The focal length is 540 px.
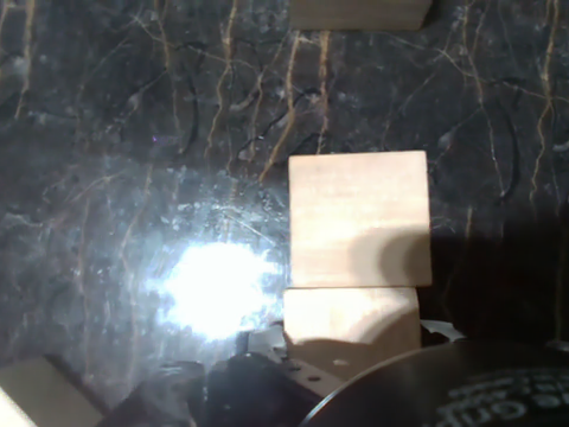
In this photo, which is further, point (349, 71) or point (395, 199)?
point (349, 71)

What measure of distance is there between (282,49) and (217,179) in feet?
0.229

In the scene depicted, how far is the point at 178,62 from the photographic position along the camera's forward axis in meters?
0.258

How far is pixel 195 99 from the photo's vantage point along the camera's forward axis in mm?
255

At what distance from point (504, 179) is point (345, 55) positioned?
0.092 meters

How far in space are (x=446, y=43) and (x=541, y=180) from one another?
0.076 metres

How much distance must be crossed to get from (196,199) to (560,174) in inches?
6.44

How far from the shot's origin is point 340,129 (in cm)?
25.1

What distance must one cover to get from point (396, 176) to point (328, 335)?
2.45 inches

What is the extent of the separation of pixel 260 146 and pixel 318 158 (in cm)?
5.8

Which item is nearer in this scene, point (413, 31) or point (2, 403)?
point (2, 403)

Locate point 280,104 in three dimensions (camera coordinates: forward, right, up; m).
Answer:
(0.254, -0.002, 0.051)

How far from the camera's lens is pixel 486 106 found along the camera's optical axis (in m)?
0.251

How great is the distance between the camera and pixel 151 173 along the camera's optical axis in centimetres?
25.1

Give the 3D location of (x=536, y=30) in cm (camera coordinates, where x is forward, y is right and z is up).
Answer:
(25.5, 11.6, 8.4)

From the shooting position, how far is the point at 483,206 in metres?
0.245

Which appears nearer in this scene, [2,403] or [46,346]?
[2,403]

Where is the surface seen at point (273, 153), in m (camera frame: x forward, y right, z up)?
(0.251, -0.005, 0.028)

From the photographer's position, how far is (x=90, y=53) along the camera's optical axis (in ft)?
0.852

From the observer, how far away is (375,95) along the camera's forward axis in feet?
0.830

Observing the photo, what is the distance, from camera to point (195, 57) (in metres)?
0.258
